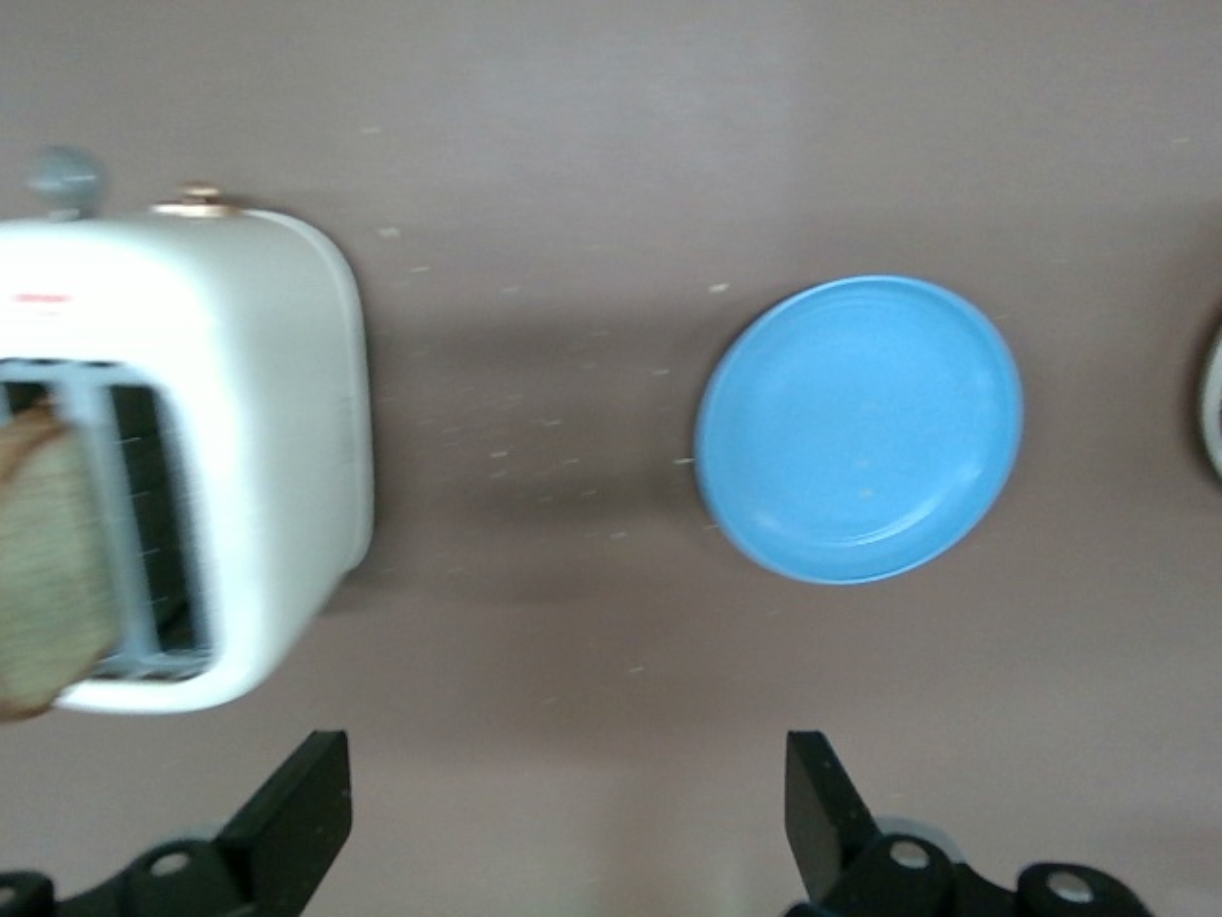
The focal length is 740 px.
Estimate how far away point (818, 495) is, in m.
0.486
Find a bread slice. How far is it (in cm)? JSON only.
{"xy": [58, 593], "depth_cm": 29.6}
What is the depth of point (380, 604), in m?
0.511
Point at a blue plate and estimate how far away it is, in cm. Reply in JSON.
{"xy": [860, 428], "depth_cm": 47.3}
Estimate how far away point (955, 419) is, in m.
0.469
